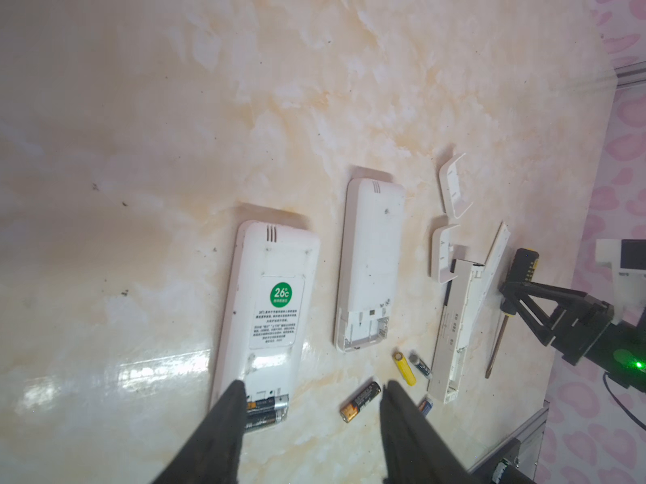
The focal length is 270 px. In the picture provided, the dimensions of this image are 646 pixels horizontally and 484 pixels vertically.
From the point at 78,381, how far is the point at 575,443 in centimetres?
96.6

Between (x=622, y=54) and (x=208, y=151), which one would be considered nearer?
(x=208, y=151)

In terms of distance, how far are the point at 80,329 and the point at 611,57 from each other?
0.896 metres

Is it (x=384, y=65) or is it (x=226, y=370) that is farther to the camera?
(x=384, y=65)

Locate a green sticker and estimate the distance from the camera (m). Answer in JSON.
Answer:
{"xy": [282, 294], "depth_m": 0.168}

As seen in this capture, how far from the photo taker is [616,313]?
316 mm

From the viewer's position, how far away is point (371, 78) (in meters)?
0.204

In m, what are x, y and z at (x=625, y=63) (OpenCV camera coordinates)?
(0.638, -0.352, 0.597)

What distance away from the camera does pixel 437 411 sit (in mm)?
349

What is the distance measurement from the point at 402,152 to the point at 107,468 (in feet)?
0.906

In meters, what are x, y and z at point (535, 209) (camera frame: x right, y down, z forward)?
(0.334, -0.048, 0.439)

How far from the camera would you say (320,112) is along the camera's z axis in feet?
0.599

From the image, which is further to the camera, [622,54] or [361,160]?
[622,54]

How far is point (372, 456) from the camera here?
0.913 ft

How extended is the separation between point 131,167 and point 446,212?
0.896 feet

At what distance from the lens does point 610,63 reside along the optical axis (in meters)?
0.553

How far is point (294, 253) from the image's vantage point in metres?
0.168

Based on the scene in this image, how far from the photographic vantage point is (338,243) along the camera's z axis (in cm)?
20.9
